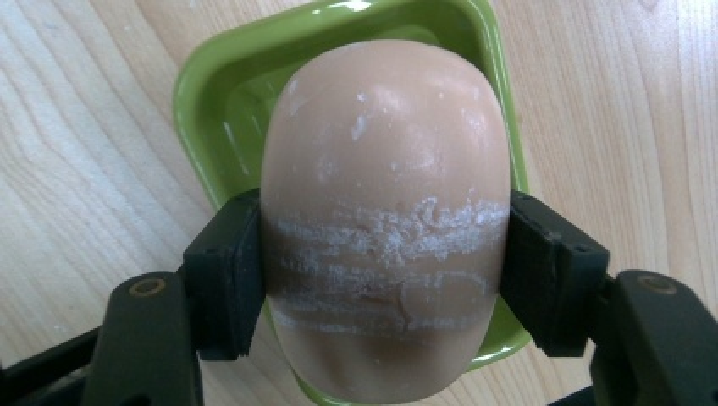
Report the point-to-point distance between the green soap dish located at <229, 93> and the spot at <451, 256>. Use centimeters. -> 8.6 cm
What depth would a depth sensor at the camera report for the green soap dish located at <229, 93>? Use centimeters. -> 11.7 cm
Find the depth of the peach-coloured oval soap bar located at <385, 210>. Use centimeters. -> 7.3 cm
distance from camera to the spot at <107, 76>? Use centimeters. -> 12.2 cm
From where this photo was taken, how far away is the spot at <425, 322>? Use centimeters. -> 8.1 cm
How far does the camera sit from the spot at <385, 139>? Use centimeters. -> 7.1 cm
